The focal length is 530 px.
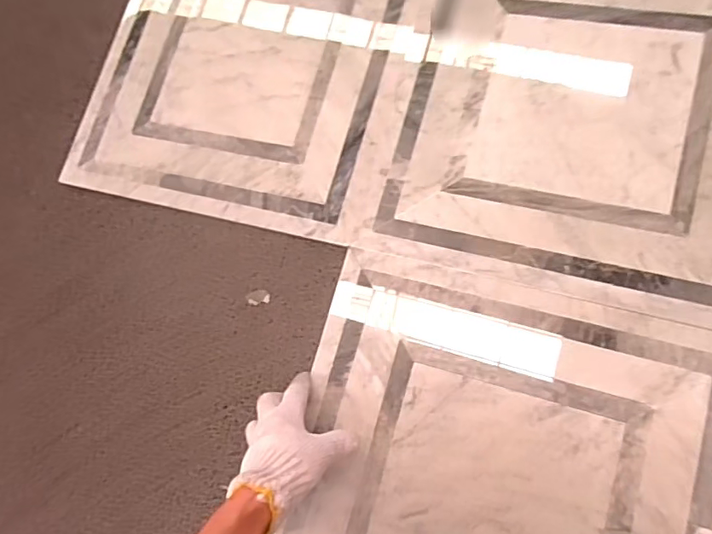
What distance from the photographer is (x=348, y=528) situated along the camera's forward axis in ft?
1.641

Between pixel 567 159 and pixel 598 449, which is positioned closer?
pixel 598 449

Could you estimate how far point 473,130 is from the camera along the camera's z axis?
574 millimetres

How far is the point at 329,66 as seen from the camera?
2.079ft

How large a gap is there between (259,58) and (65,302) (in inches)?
15.11

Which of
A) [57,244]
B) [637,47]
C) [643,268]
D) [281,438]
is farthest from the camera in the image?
[57,244]

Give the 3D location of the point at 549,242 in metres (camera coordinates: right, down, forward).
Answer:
(0.193, -0.023, 0.523)

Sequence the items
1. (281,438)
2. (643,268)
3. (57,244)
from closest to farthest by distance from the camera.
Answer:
(281,438) → (643,268) → (57,244)

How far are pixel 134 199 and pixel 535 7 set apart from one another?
52.2 centimetres

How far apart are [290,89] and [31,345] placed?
17.38 inches

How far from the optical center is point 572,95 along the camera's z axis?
1.827ft

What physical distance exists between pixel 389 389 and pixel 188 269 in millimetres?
279

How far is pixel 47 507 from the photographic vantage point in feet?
1.959

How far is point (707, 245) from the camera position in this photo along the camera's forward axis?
49.3 centimetres

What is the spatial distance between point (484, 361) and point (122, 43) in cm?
62.2

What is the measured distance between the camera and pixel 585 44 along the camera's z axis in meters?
0.571

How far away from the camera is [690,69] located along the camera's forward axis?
1.757 ft

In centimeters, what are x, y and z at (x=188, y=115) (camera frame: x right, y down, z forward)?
(-20.7, -18.7, 66.6)

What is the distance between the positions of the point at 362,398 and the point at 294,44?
43.1cm

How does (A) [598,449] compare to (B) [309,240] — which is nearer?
(A) [598,449]

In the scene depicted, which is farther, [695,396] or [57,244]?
[57,244]

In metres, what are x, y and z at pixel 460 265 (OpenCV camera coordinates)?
(0.108, -0.001, 0.538)

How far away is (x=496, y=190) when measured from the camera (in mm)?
552
